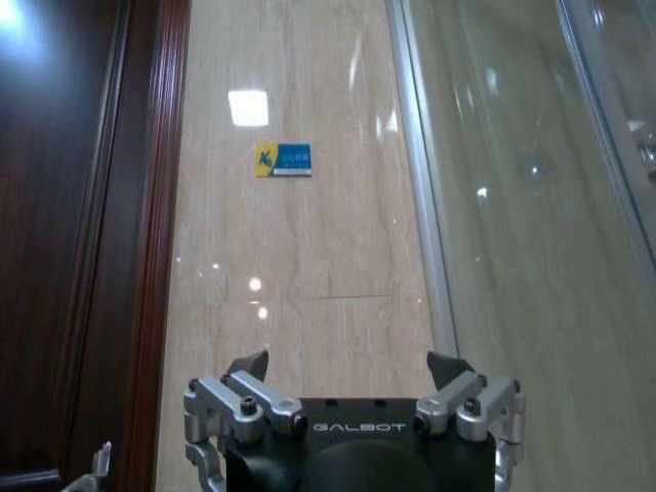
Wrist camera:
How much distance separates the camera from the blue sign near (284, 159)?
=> 74 cm
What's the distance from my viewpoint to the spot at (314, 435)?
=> 12 cm
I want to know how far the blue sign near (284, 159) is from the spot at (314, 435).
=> 66 cm
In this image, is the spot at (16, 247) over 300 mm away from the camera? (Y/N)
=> Y
